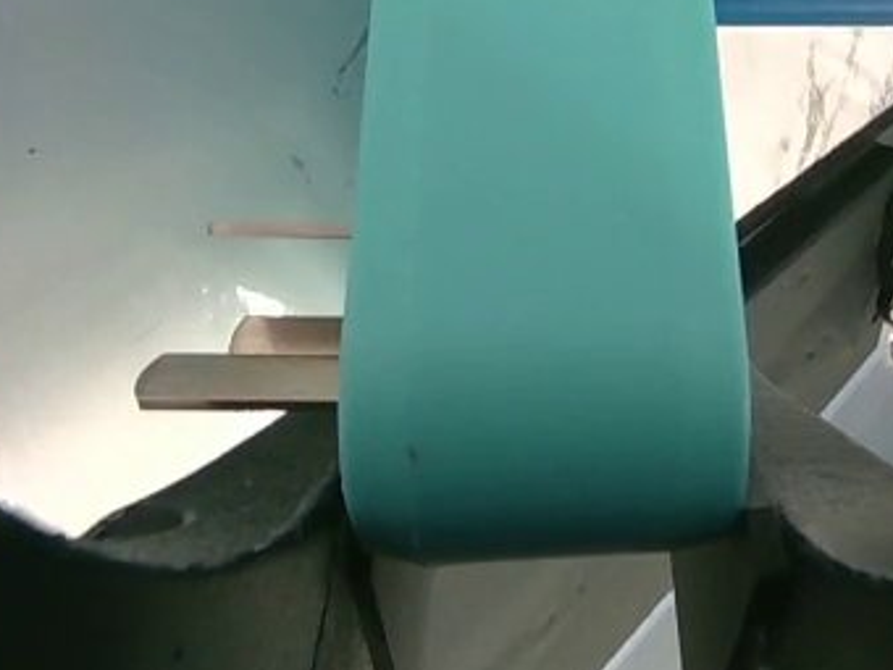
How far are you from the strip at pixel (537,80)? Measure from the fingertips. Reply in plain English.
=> Distance from the claw tips to the strip at pixel (537,80) is estimated at 7.2 cm.
